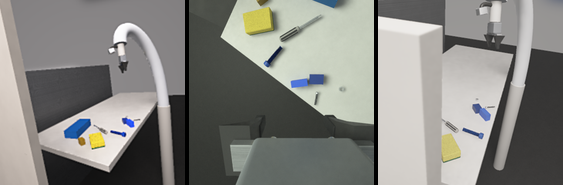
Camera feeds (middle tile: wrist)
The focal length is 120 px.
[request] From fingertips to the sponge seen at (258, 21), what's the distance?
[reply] approximately 39.4 cm
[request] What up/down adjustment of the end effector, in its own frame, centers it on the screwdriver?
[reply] 17.3 cm up
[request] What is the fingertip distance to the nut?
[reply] approximately 35.0 cm
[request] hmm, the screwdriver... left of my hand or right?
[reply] right
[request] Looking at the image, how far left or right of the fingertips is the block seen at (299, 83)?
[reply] 4.2 cm right
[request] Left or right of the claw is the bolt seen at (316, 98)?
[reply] right
